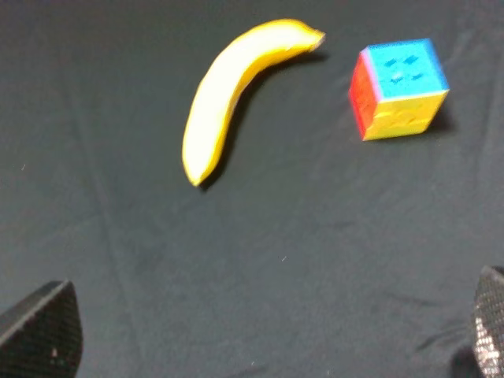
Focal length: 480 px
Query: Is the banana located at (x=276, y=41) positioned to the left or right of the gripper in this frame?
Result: Right.
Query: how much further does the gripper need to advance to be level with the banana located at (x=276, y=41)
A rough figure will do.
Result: 14 inches.
